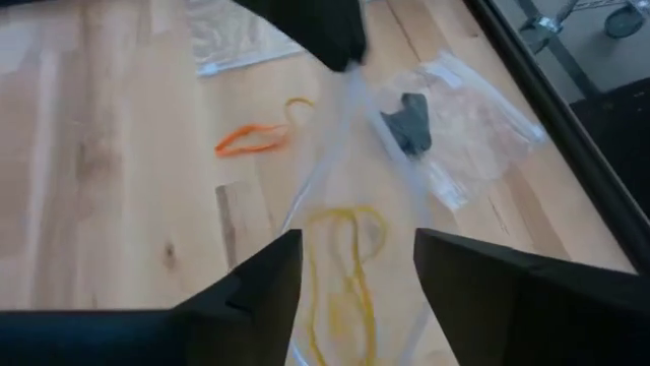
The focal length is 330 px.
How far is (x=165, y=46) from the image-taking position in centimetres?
40.4

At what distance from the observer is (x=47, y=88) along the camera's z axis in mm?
375

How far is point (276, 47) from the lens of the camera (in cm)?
40.4

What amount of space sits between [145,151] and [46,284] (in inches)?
5.78

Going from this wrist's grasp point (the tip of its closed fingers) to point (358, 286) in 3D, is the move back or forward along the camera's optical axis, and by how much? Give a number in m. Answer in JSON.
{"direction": "forward", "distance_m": 0.183}

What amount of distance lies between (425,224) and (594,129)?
43.3 centimetres

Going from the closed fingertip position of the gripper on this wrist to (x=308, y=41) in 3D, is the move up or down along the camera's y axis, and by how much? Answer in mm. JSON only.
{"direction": "up", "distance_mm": 66}

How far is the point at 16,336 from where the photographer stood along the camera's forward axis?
0.035 meters

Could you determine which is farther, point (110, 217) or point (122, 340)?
point (110, 217)

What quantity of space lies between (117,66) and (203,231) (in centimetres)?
24.2

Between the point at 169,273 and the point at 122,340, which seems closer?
the point at 122,340

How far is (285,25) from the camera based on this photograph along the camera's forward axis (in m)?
0.114

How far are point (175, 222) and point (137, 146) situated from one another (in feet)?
0.325

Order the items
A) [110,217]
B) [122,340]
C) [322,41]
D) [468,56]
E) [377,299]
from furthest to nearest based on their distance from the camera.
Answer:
[468,56], [110,217], [377,299], [322,41], [122,340]

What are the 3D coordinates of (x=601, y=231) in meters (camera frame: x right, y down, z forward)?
(0.267, 0.045, 0.317)

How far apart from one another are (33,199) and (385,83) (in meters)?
0.387

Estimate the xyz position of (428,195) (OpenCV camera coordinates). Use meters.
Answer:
(0.101, 0.010, 0.329)

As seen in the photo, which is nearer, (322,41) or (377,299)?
(322,41)

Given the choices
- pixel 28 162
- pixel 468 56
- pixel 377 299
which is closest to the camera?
pixel 377 299

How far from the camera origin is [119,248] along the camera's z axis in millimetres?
303

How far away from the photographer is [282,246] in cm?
8.8

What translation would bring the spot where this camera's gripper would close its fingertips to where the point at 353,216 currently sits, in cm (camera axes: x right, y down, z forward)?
(1.6, 1.1, 21.0)

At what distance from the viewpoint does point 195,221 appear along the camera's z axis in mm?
315

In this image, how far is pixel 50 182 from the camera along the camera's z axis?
32.9 centimetres

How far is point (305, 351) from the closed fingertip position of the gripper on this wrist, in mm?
203

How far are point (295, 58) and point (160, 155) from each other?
19.0 centimetres

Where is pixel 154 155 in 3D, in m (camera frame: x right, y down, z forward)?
(-0.180, -0.032, 0.343)
